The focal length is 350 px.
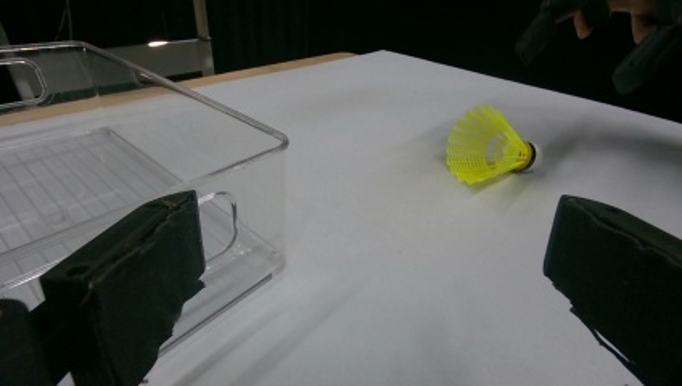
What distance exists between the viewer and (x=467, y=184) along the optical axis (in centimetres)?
29.4

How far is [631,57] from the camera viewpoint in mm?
236

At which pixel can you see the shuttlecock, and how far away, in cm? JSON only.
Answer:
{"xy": [486, 145], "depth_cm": 29.3}

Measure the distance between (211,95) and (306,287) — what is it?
0.322 metres

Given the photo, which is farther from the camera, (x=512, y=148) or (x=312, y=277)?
(x=512, y=148)

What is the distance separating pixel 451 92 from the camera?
1.646 feet

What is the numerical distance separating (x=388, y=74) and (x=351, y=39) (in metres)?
0.872

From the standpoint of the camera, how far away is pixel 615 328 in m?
0.071

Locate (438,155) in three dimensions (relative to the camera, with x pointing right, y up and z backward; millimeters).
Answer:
(93, 37, -336)

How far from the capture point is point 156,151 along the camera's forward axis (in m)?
0.268

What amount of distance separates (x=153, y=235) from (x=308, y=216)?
0.175 metres

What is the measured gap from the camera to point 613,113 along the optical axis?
49.2cm

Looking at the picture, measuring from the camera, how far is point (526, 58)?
31.7 centimetres

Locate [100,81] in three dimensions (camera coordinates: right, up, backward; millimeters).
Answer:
(-206, 96, -296)

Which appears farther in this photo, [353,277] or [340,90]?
[340,90]

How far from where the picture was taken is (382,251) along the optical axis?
218 mm

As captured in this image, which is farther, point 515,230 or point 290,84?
point 290,84

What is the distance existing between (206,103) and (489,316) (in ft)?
0.632
